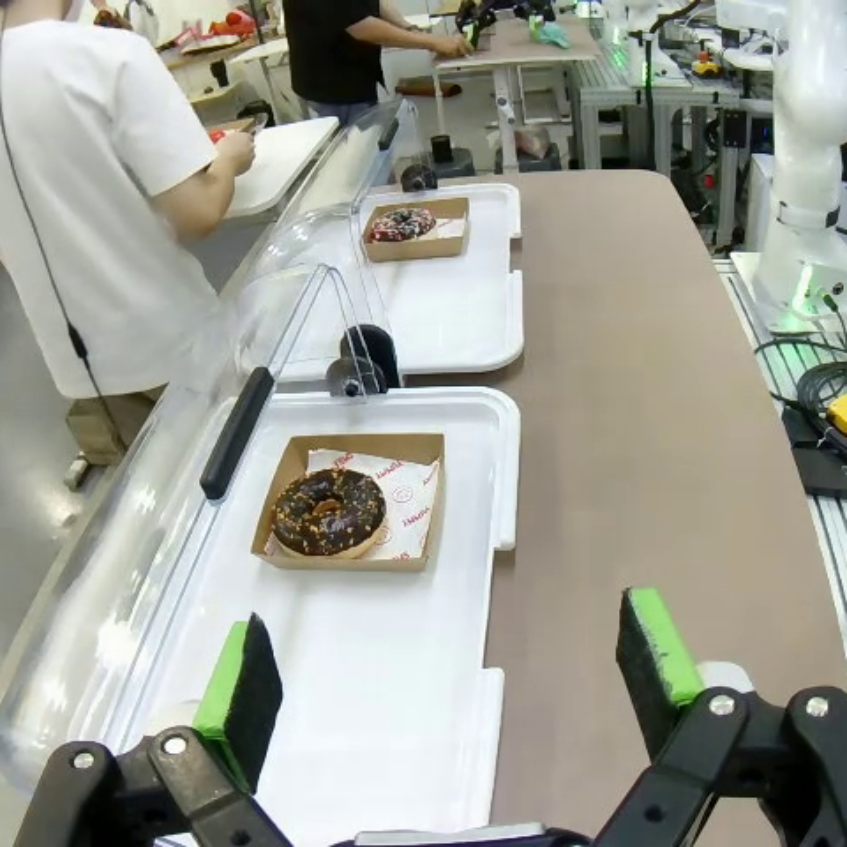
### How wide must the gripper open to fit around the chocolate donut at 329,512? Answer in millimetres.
90 millimetres.

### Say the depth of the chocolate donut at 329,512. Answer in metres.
0.51 metres.

